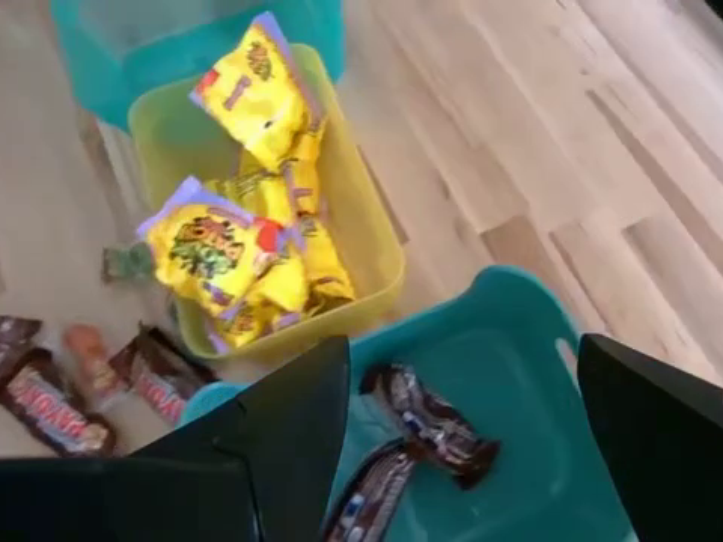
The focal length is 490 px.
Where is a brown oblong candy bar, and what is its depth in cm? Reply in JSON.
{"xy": [366, 505], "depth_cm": 25.3}
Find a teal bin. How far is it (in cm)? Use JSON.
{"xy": [139, 44], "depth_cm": 40.4}
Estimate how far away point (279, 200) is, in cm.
33.0
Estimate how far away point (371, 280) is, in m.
0.332
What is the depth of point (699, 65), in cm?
39.0
